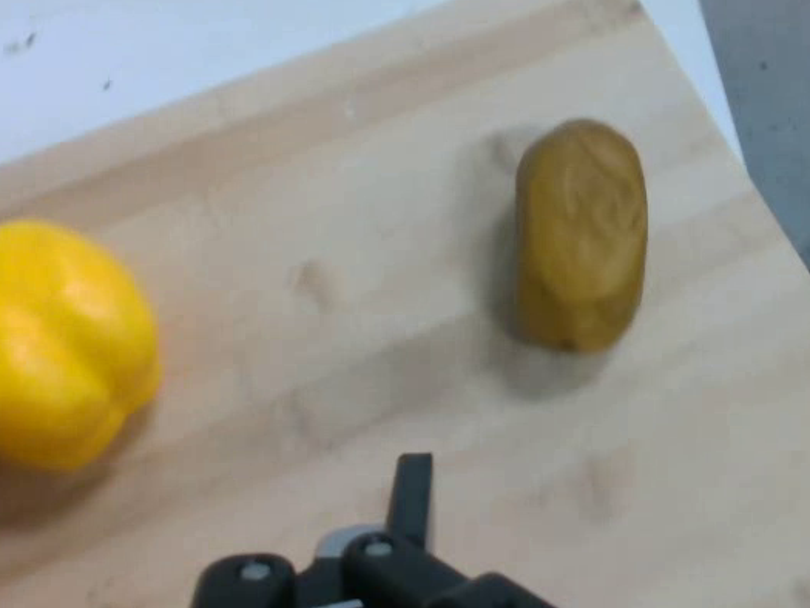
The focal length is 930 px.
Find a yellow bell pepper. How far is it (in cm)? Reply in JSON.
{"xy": [57, 346], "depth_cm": 29.4}
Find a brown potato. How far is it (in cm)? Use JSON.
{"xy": [582, 233], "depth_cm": 32.7}
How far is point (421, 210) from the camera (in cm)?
38.8
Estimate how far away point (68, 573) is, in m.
0.335
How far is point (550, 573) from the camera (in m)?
0.343
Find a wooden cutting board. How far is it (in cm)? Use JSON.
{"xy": [357, 329], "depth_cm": 37.0}
